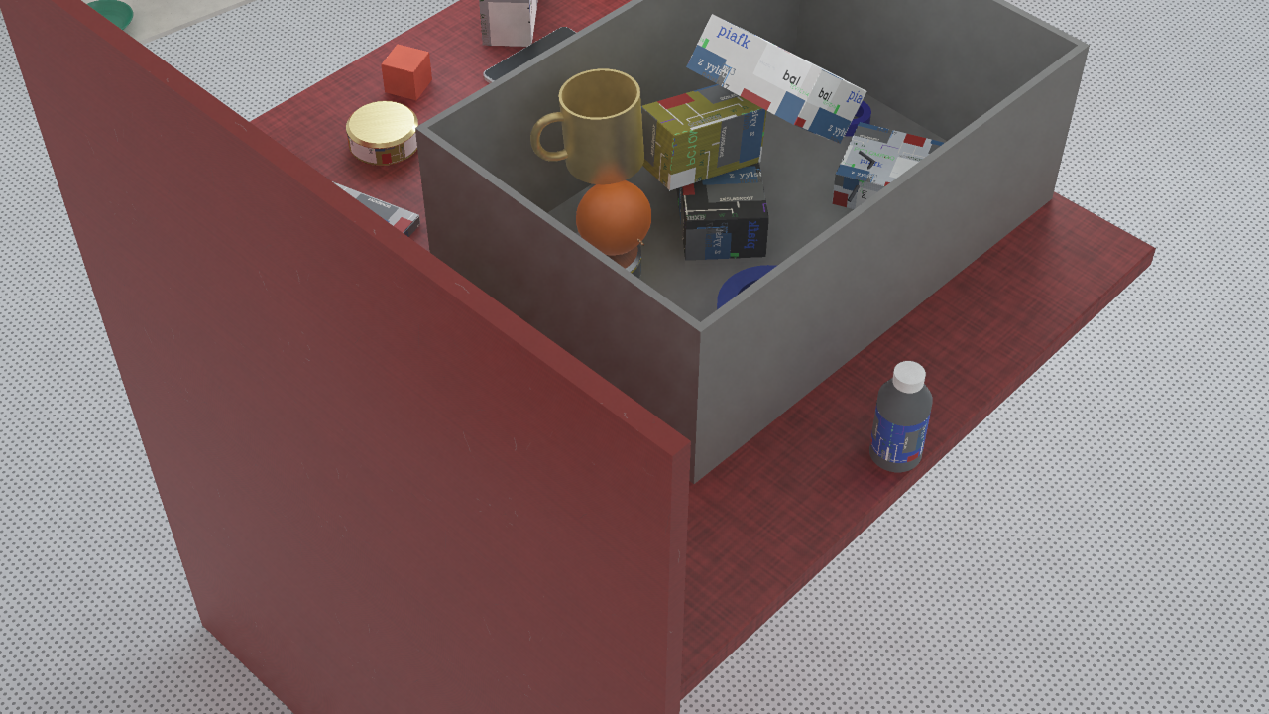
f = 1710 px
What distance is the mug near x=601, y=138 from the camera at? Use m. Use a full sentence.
From the viewpoint of this photo, the mug near x=601, y=138 is 1.78 metres away.
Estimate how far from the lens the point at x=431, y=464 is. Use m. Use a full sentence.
From the lens, the point at x=431, y=464 is about 1.60 metres away.
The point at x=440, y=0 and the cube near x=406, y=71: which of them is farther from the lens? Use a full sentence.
Comparing how far the point at x=440, y=0 and the cube near x=406, y=71 are from the camera, the farther is the point at x=440, y=0.
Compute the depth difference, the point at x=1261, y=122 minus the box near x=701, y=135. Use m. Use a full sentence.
How much farther the point at x=1261, y=122 is than the box near x=701, y=135 from the camera: 1.53 metres.
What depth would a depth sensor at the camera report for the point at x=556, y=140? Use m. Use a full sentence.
The estimated depth of the point at x=556, y=140 from the camera is 1.90 metres.
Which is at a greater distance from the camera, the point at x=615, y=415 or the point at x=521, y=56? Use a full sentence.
Ranking the point at x=615, y=415 and the point at x=521, y=56 by depth, the farther comes out as the point at x=521, y=56.
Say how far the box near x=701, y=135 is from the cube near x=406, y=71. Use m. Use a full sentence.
The box near x=701, y=135 and the cube near x=406, y=71 are 0.43 metres apart.
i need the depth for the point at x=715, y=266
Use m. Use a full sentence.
From the lens, the point at x=715, y=266 is about 1.91 metres away.
